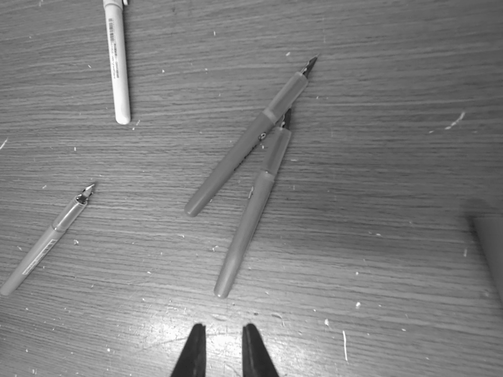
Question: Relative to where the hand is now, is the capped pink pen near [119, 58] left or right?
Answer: left

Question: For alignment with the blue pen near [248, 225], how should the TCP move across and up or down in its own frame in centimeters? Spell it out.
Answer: one centimetre right / zero centimetres up

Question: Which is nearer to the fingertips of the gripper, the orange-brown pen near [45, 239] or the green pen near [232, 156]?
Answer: the green pen

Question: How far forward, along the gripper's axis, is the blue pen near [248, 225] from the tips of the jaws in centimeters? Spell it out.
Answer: seven centimetres

